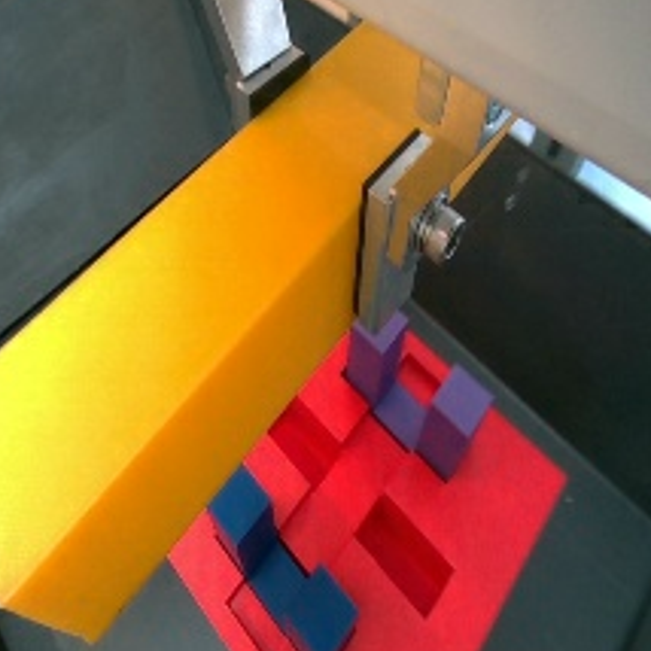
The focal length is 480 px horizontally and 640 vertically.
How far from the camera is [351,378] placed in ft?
1.244

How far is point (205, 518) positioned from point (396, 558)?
150 millimetres

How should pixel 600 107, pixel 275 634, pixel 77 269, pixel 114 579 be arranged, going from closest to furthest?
pixel 600 107, pixel 114 579, pixel 275 634, pixel 77 269

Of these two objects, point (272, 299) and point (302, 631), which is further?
point (302, 631)

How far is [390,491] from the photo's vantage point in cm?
34.6

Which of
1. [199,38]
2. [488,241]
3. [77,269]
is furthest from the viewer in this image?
[199,38]

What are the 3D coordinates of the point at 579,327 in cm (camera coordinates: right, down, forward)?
(19.7, 0.1, 37.7)

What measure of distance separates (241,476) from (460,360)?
250 mm

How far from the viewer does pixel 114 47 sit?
0.507m

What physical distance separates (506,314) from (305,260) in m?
0.342

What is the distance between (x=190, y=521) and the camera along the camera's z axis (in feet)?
0.407

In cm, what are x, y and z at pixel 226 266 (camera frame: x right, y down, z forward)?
(-2.4, -1.1, 11.4)

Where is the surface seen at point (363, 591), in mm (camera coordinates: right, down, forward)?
(26, 134, 315)

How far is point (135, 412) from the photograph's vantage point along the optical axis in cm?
9.6

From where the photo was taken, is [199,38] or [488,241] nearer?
[488,241]

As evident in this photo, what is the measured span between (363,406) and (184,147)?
0.333 m

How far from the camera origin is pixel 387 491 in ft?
1.136

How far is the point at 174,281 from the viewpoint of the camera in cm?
11.1

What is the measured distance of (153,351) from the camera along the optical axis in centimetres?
10.3

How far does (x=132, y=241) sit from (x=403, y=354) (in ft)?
1.011

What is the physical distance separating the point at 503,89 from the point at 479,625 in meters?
0.302

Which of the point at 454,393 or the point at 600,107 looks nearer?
the point at 600,107

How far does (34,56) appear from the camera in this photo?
1.530ft
